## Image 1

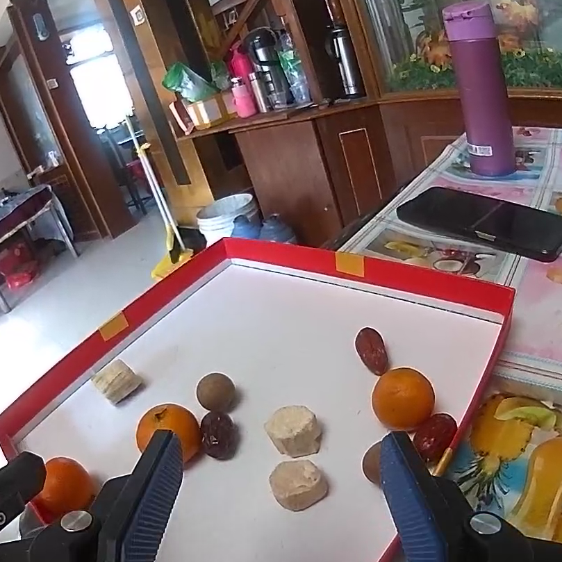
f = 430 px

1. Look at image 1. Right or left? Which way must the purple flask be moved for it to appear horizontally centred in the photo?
Left
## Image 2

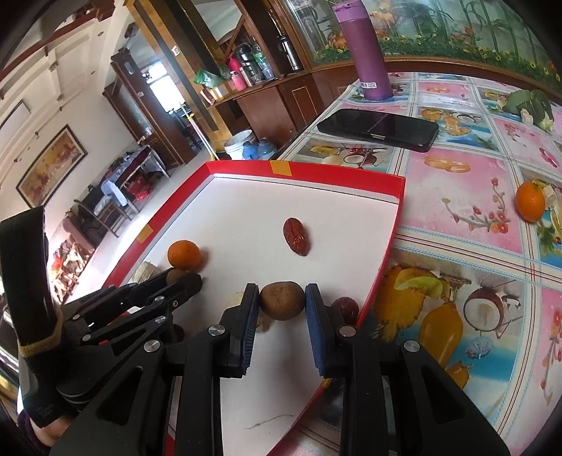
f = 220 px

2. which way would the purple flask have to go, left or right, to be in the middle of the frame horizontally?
Left
